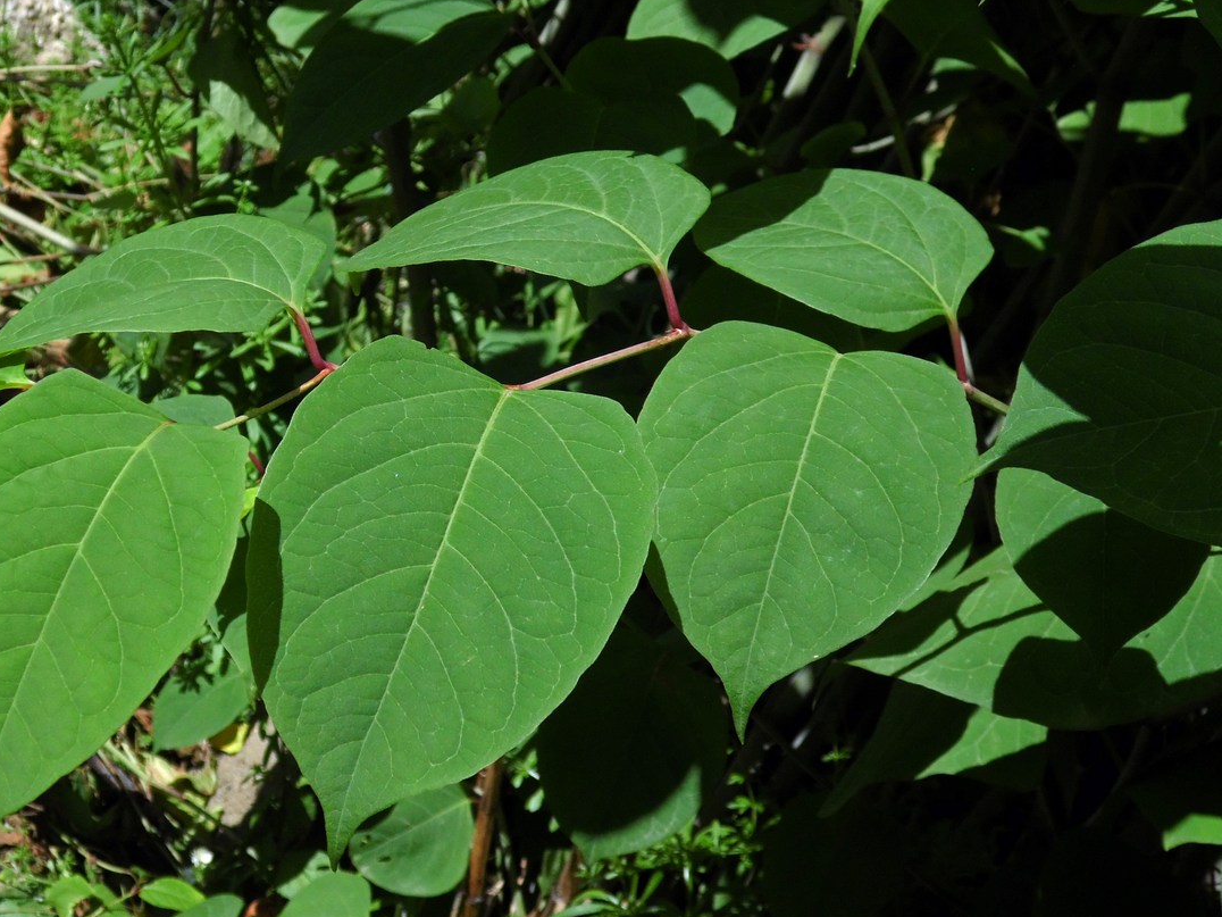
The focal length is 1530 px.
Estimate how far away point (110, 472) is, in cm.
37.5
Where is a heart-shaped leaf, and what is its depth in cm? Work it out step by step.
Position in the image: (434, 572)
Endpoints: (328, 844), (525, 390)
Apparent size = √((525 - 328)² + (844 - 390)²) = 495 px
True size ≈ 12.0 cm
Depth = focal length × true size / apparent size = 1530 × 12.0 / 495 = 37.1 cm
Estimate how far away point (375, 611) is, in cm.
37.0
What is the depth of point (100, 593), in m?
0.360
